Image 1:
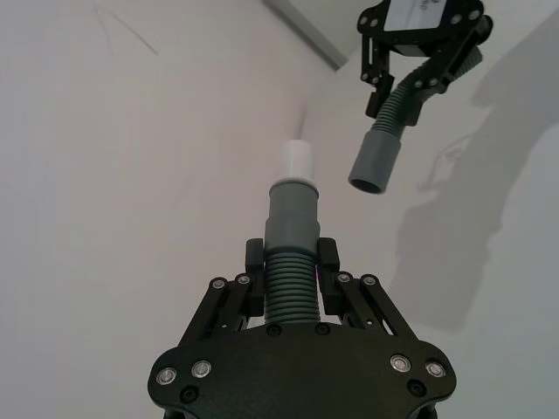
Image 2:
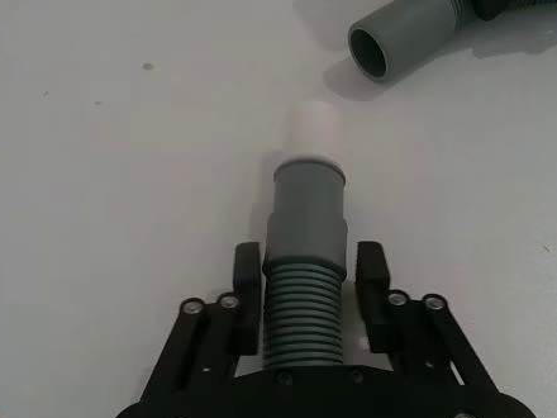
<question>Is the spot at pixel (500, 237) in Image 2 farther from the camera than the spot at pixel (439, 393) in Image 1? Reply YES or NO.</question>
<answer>YES</answer>
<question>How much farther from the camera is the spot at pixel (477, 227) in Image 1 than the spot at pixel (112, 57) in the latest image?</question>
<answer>6.8 centimeters</answer>
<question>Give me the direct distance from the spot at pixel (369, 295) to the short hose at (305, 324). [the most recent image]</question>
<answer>2.0 centimeters</answer>
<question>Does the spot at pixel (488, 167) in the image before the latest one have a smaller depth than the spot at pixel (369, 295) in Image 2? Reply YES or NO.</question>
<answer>NO</answer>
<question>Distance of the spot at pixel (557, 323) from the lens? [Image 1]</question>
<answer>19.7 centimeters</answer>
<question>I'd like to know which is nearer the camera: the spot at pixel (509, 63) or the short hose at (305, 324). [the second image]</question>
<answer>the short hose at (305, 324)</answer>
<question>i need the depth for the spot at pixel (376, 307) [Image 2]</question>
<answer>14.1 centimeters</answer>
